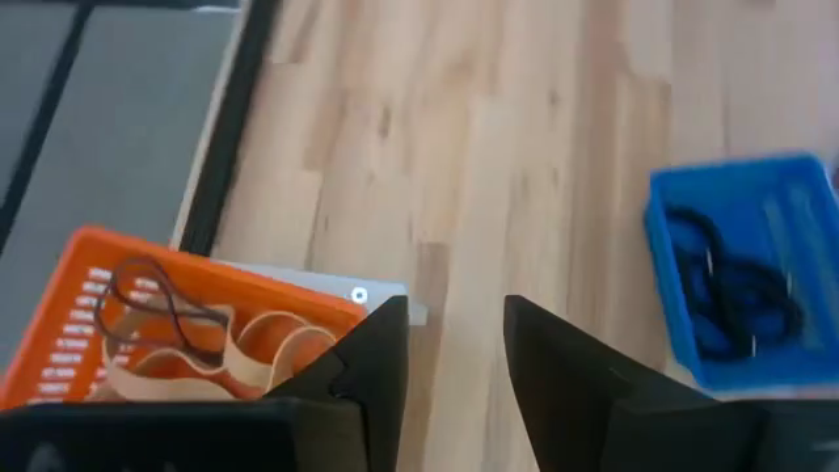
The vertical direction in the picture that takes the blue basket at (767, 201) to the orange basket at (57, 371) is down.
Pushing the blue basket at (767, 201) to the orange basket at (57, 371) moves it, in depth from the camera, closer
If the robot picked up the blue basket at (767, 201), it would carry it to the orange basket at (57, 371) by moving it to the left in the frame.
